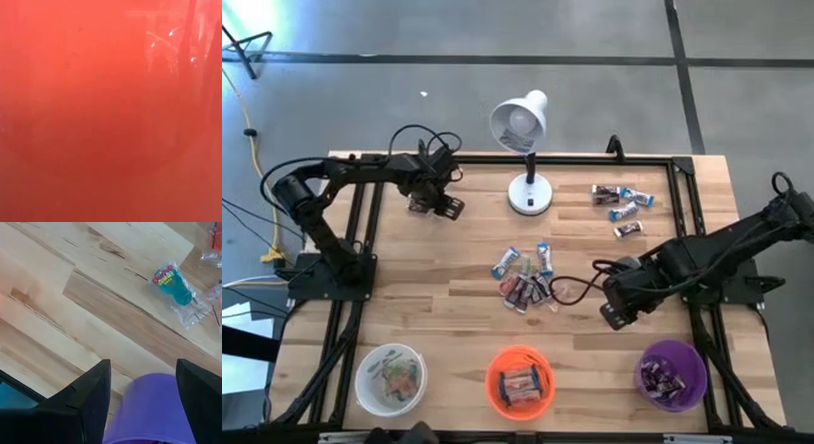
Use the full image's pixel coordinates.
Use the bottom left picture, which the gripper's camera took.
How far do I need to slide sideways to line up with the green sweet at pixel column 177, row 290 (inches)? 1.7 right
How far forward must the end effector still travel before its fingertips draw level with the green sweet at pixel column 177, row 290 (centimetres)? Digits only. 12.6
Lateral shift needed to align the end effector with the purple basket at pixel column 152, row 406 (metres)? 0.015 right
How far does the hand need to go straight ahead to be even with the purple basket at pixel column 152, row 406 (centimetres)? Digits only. 7.6
